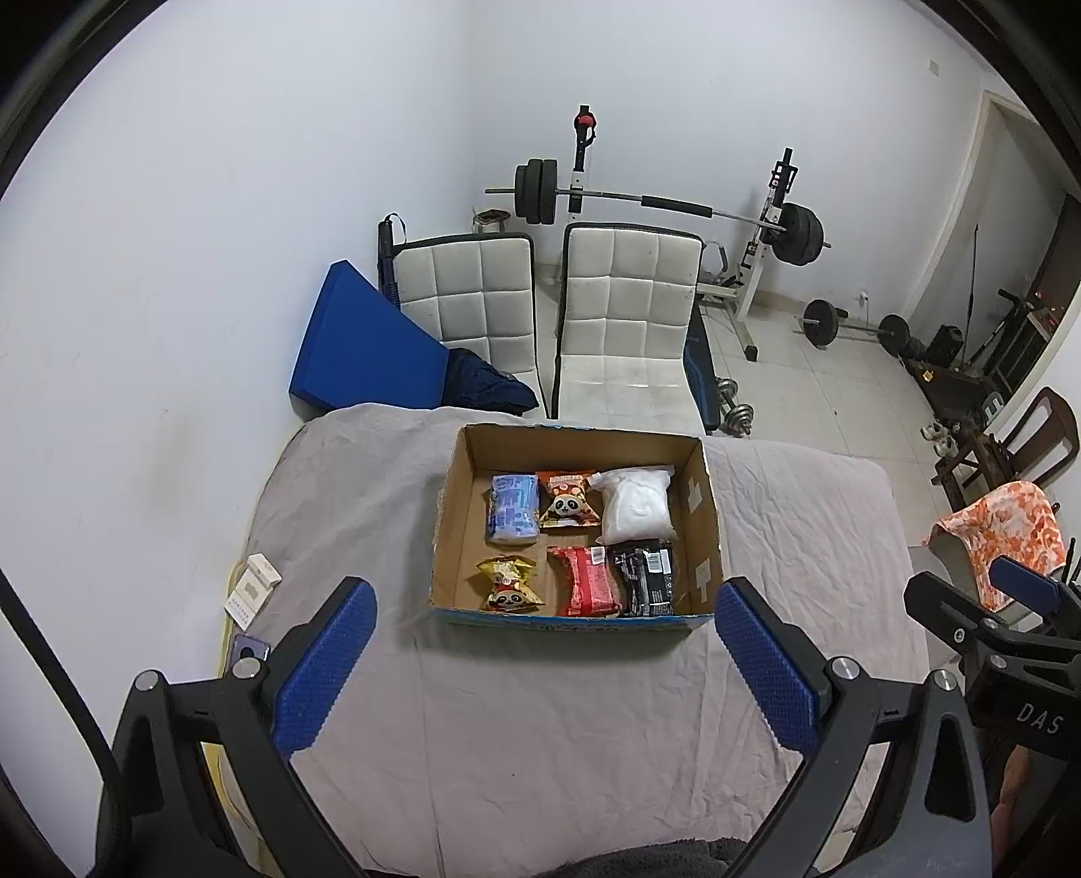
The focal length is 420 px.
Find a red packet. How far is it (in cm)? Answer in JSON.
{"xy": [590, 581], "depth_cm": 50.2}
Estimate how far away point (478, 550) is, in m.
0.553
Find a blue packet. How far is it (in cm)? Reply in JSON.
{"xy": [514, 507], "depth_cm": 54.7}
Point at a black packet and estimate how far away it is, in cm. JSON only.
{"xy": [646, 581], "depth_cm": 50.6}
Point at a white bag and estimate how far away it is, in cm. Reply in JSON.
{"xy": [637, 507], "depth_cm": 52.9}
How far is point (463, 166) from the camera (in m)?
1.405
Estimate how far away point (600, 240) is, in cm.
98.2
